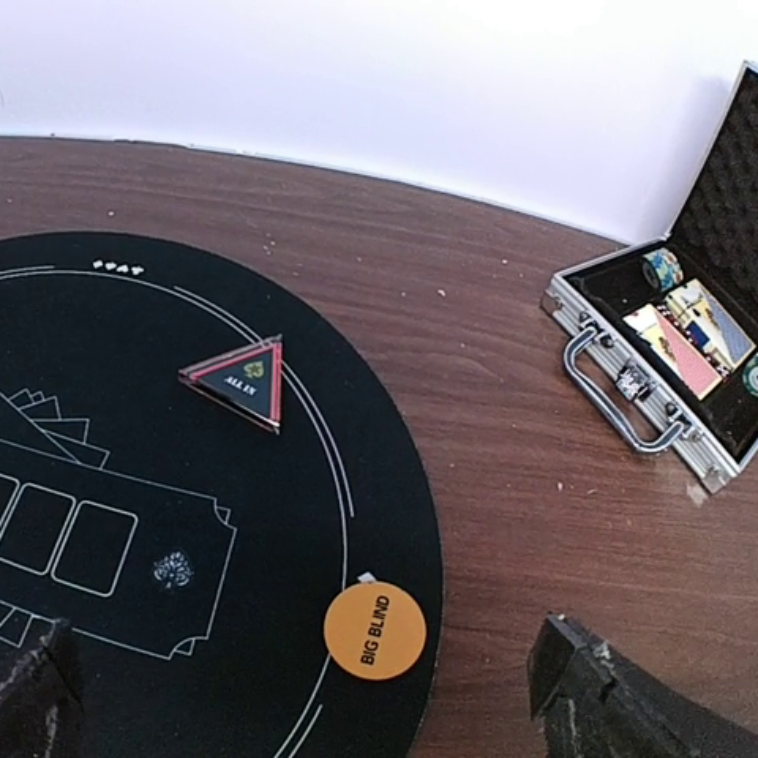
Question: I need to know whether the orange disc seen at x=375, y=624 is less than 3 inches from the hand's fingertips. (yes/no)
Answer: no

Question: Would the red triangle marker seen at x=240, y=379 remain out ahead of the end effector after it moves 4 inches forward? (yes/no)
Answer: yes

Question: Test item: indicate whether the red triangle marker seen at x=240, y=379 is located left or right of the gripper.
Answer: left

